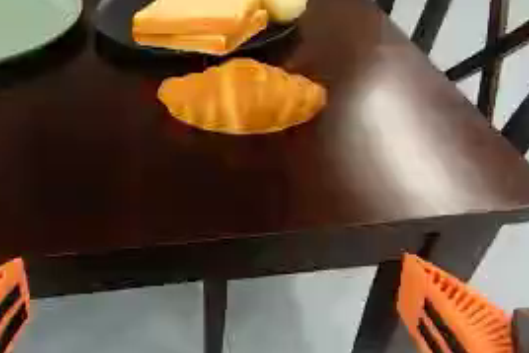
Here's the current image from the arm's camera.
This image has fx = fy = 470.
How much does the golden croissant at (239, 97) measure along its longest side? Use inches.
5.7

So how far away from us is the golden croissant at (239, 97) in this picture? Use inches.
15.1

For a 4 in opening, is the golden croissant at (239, 97) narrow enough?
Yes

